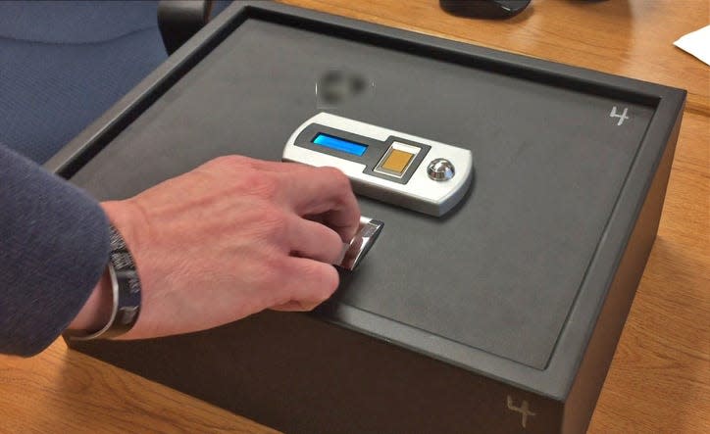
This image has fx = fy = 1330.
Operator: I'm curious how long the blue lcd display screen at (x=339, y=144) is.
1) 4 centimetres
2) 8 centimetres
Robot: 1) 4 centimetres
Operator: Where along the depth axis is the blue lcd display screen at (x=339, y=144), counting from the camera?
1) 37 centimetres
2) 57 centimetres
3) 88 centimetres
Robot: 3) 88 centimetres
